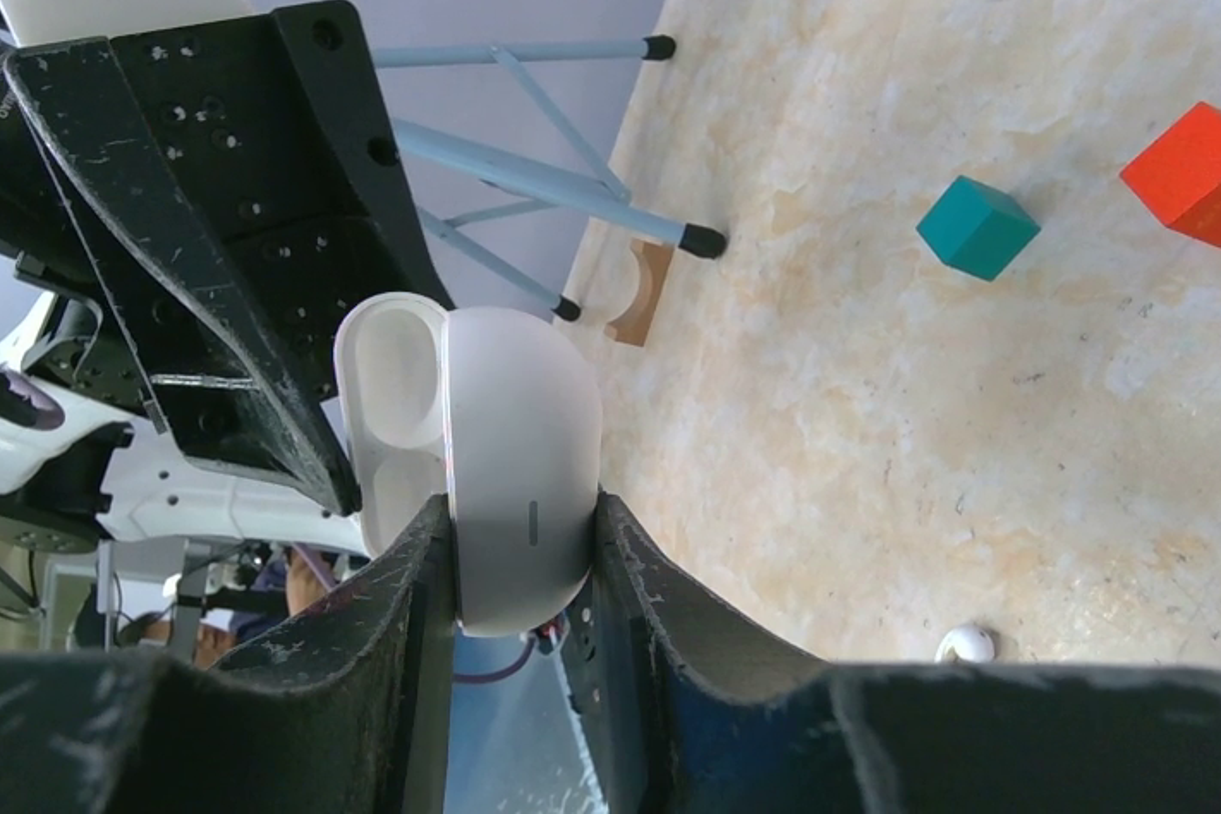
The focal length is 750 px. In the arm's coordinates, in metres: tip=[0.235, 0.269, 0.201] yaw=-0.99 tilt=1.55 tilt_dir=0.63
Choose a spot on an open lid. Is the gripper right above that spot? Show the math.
Open lid: pixel (388, 376)
Spot straight below the gripper: (530, 509)
Gap right in the image ≈ 0.016 m, after correcting for the viewing angle (in raw pixels, the point is left of the landing spot)
Gap up in the image ≈ 0.011 m
Image right, in the arm's axes = (cos(yaw), sin(yaw)) = (cos(-0.99), sin(-0.99)) = (0.549, -0.836)
Image up, in the arm's axes = (-sin(yaw), cos(yaw)) = (0.836, 0.549)
Move = gap right × image right + gap up × image up = 0.016 × (0.549, -0.836) + 0.011 × (0.836, 0.549) = (0.018, -0.007) m
Target = tip + move = (0.235, 0.269) + (0.018, -0.007) = (0.253, 0.262) m
Length of the move = √(0.018² + (-0.007)²) = 0.019 m
Lined up (within 0.02 m)? 0.019 < 0.02, so yes
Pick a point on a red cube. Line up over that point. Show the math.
Red cube: pixel (1213, 170)
Spot straight below the gripper: (530, 509)
Gap right in the image ≈ 0.085 m
Gap up in the image ≈ 0.091 m
Image right, in the arm's axes = (cos(yaw), sin(yaw)) = (cos(-0.99), sin(-0.99)) = (0.549, -0.836)
Image up, in the arm's axes = (-sin(yaw), cos(yaw)) = (0.836, 0.549)
Move = gap right × image right + gap up × image up = 0.085 × (0.549, -0.836) + 0.091 × (0.836, 0.549) = (0.123, -0.021) m
Target = tip + move = (0.235, 0.269) + (0.123, -0.021) = (0.358, 0.248) m
Length of the move = √(0.123² + (-0.021)²) = 0.125 m
Already lined up (within 0.02 m)? 0.125 ≥ 0.02, so no
